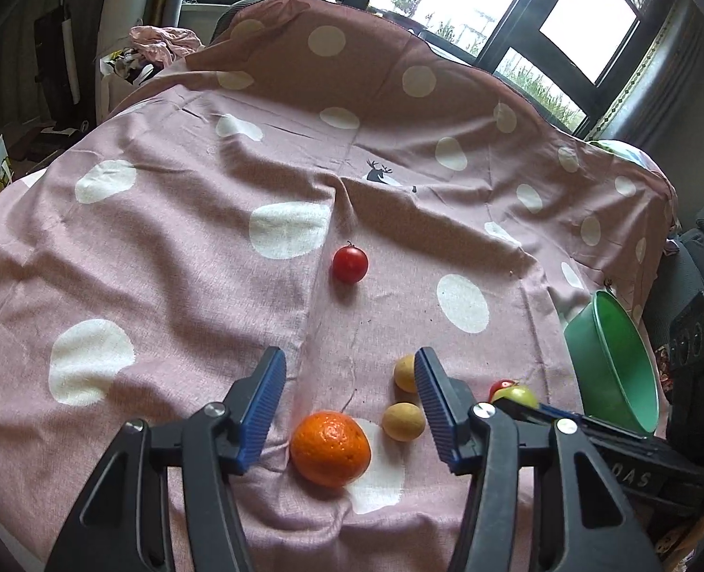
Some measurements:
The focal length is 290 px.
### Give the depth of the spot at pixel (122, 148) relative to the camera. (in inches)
8.5 inches

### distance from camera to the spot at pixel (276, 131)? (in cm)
33.8 centimeters

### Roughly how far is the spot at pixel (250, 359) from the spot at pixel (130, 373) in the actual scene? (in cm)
7.1 centimeters

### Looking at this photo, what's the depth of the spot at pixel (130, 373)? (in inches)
4.6 inches

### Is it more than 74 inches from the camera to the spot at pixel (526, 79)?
No

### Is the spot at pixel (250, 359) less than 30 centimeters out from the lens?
Yes

